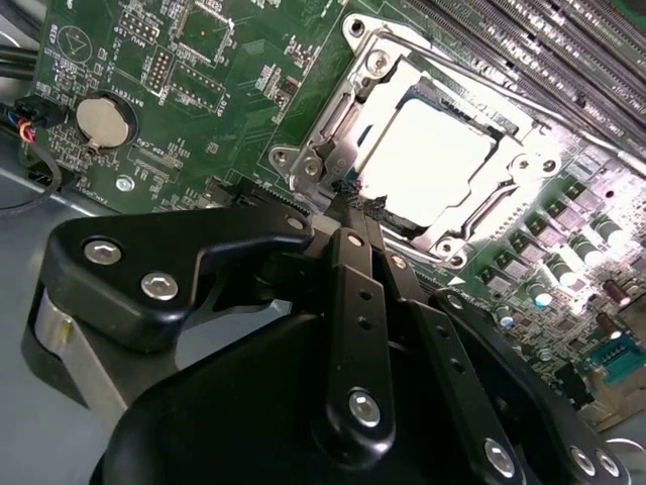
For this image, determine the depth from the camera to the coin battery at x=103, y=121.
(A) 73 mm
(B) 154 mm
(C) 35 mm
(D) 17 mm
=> (B) 154 mm
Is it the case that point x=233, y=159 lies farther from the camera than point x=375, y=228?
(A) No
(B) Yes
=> (B) Yes
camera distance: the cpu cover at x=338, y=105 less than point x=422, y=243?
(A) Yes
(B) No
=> (A) Yes
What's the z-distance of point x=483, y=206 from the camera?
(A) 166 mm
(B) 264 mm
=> (A) 166 mm
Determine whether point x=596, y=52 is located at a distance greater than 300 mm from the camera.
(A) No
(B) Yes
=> (A) No
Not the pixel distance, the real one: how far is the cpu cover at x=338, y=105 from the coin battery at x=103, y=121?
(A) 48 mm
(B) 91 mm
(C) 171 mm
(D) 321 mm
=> (B) 91 mm
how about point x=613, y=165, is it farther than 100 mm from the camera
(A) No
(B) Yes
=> (B) Yes
